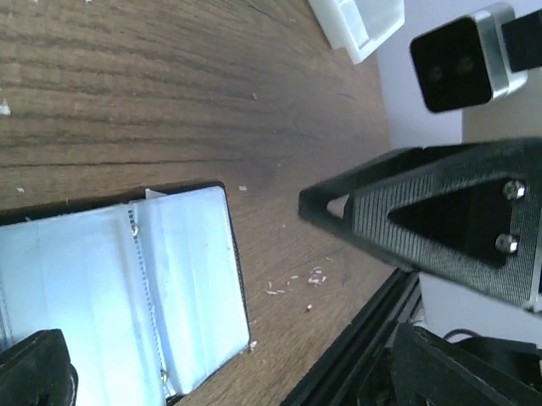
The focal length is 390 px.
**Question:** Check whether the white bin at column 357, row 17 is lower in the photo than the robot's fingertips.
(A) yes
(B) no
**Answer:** B

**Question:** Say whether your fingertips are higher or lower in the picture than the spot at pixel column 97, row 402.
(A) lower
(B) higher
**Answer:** B

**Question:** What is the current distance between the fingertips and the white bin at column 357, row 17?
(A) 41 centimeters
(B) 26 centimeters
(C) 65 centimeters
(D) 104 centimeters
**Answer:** A

